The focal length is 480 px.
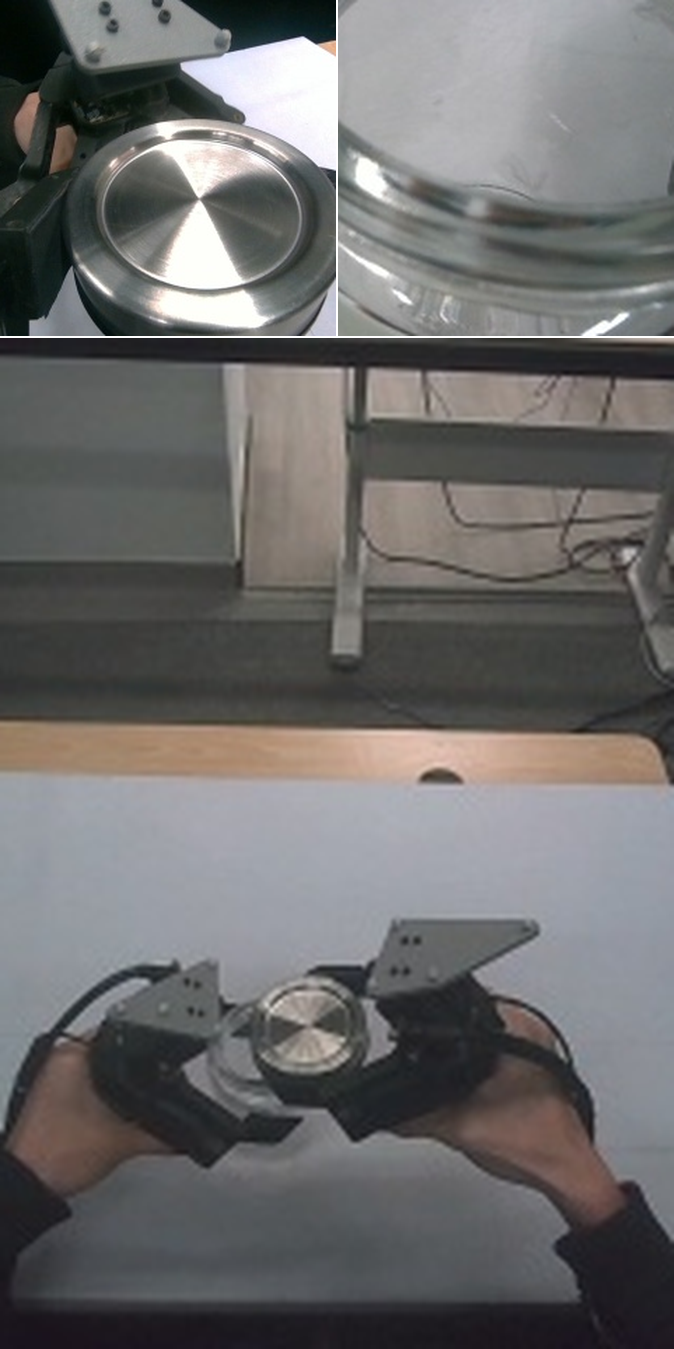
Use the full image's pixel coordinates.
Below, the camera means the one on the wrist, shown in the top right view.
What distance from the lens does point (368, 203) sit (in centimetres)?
7.2

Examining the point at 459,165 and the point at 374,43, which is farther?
the point at 374,43

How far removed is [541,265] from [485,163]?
141 millimetres

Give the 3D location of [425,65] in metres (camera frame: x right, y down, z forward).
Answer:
(-0.040, -0.050, 0.233)

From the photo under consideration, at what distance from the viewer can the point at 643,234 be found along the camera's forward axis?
0.073 meters

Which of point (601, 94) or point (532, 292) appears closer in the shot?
point (532, 292)

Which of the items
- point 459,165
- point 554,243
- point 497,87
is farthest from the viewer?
point 497,87

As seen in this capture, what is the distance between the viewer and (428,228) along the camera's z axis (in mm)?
70

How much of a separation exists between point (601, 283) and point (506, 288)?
0.014 meters

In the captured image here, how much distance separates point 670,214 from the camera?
0.245ft

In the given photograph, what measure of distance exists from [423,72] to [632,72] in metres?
0.104

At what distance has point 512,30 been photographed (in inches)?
9.92

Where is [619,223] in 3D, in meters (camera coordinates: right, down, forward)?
(0.016, 0.008, 0.072)

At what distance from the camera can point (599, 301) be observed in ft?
0.237

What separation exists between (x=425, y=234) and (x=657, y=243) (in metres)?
0.034

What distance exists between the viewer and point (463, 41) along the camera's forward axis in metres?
0.244

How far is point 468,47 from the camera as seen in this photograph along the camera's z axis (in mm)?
242
